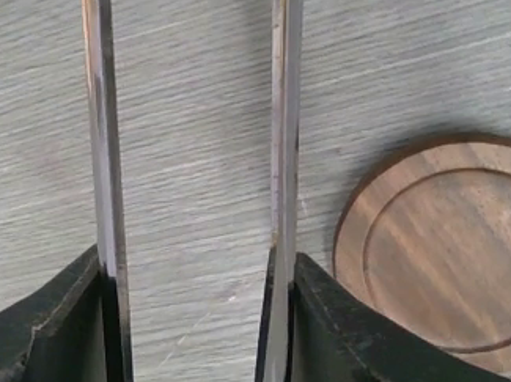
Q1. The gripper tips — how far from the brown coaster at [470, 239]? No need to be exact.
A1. Approximately 11 centimetres.

